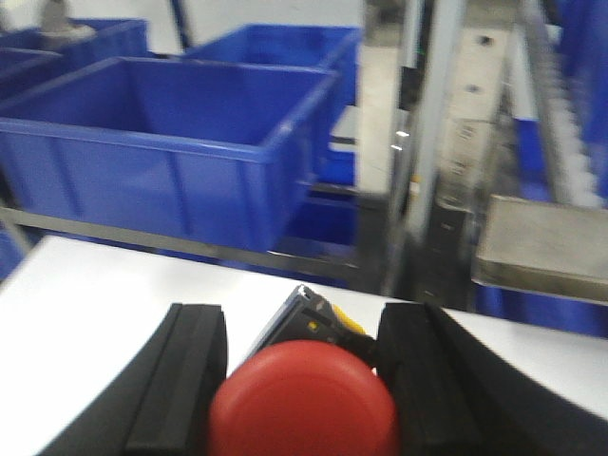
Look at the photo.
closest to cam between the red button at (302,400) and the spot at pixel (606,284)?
The red button at (302,400)
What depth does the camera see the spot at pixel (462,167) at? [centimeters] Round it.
54 centimeters
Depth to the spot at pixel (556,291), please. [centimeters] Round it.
44 centimeters
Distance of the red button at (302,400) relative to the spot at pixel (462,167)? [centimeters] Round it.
49 centimeters
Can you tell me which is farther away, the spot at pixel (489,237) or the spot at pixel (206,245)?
The spot at pixel (206,245)
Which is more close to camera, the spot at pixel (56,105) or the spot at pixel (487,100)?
The spot at pixel (487,100)
